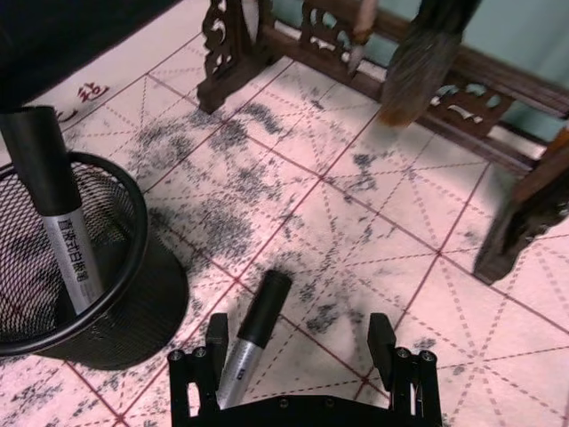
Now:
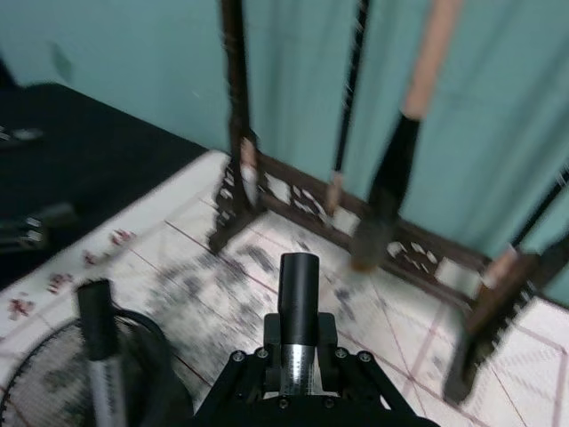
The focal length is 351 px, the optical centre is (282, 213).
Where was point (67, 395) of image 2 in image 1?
[39, 262]
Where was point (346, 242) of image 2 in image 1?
[375, 89]
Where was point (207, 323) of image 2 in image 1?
[199, 188]
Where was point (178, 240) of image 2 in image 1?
[162, 96]
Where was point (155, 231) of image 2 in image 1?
[134, 85]
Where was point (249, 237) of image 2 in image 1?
[251, 93]
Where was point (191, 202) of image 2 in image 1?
[177, 51]
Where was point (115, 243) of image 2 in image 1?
[85, 98]
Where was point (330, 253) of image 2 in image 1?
[350, 111]
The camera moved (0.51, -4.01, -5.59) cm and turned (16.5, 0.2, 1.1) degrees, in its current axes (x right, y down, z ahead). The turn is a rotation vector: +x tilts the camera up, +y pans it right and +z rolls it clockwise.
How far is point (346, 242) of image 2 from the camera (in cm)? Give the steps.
Match in image 1: (375, 89)
Lens distortion: small
Without the rotation = (375, 89) rotated by (-16.5, -0.2, -1.1) degrees = (367, 193)
Parallax in y = 193 - 242 = -49 px
Pixels from centre = 193 - 213 = -20 px
Depth = (focal length * move down - pixels from centre * move ahead) / parallax = (351 * (-4.01) - (-20) * (-5.59)) / (-49) = (-1407.51 - 111.8) / (-49) = -1519.31 / (-49) = 31.0 cm
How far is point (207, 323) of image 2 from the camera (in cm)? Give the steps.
Match in image 1: (199, 188)
Lens distortion: small
Without the rotation = (199, 188) rotated by (-16.5, -0.2, -1.1) degrees = (196, 292)
Parallax in y = 292 - 323 = -31 px
Pixels from centre = 292 - 213 = 79 px
Depth = (focal length * move down - pixels from centre * move ahead) / parallax = (351 * (-4.01) - 79 * (-5.59)) / (-31) = (-1407.51 - (-441.61)) / (-31) = -965.9 / (-31) = 31.2 cm
